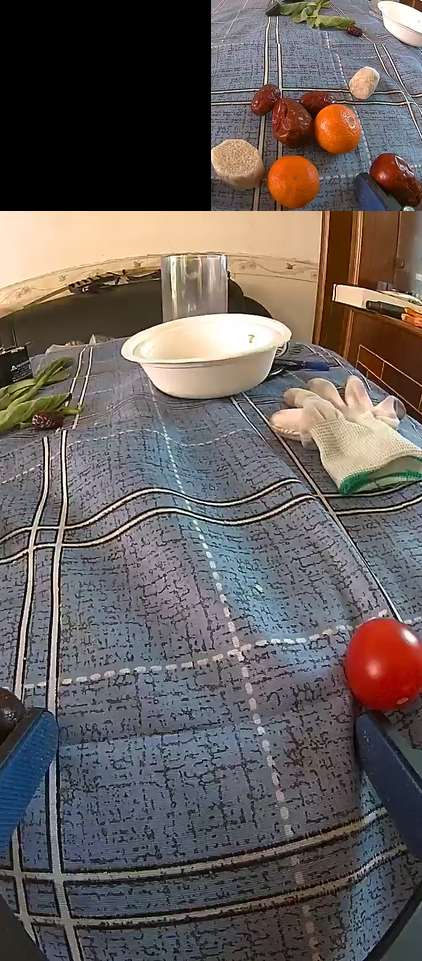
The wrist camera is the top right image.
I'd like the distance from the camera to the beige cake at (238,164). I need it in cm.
Depth: 8.8 cm.

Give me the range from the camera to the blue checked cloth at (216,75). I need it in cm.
Close to 16.8 cm.

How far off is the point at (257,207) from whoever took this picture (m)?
0.091 m from the camera.

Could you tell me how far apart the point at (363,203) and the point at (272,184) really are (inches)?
Approximately 2.3 in.

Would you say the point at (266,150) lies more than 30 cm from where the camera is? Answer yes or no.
No.

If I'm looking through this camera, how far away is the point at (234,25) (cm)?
The point at (234,25) sits about 26.6 cm away.

